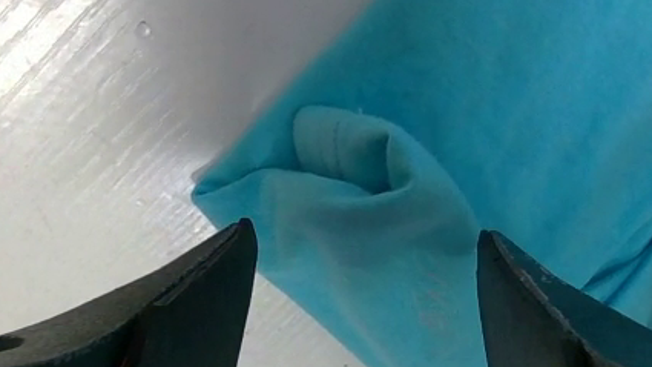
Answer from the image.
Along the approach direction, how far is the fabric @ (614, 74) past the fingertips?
5.5 centimetres
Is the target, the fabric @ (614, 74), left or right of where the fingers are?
right
